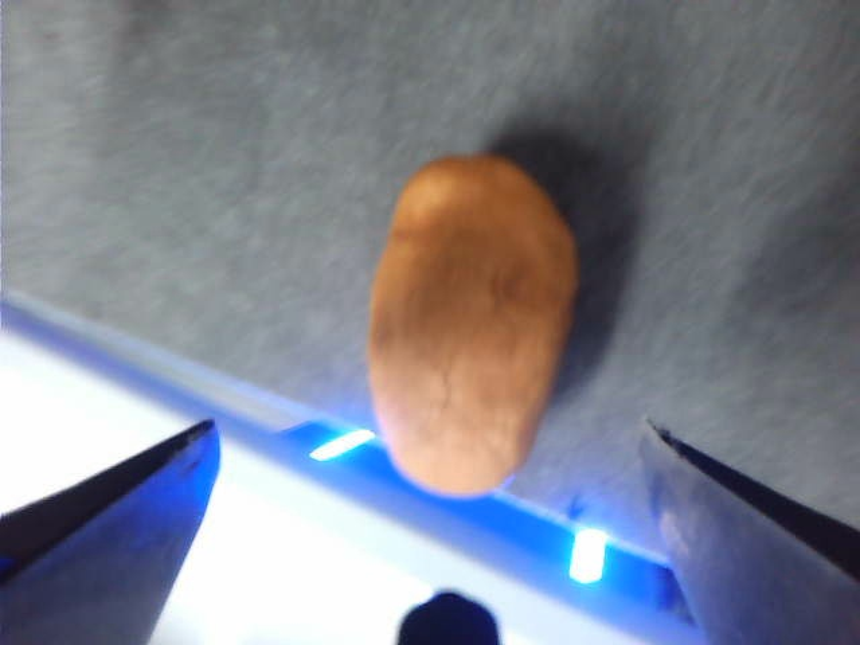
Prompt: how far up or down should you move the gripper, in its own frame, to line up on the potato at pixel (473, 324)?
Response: Up by 1.6 cm.

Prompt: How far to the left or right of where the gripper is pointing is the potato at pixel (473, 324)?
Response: Right by 0.9 cm.

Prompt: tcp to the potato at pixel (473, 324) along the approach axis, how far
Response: Approximately 2.8 cm.

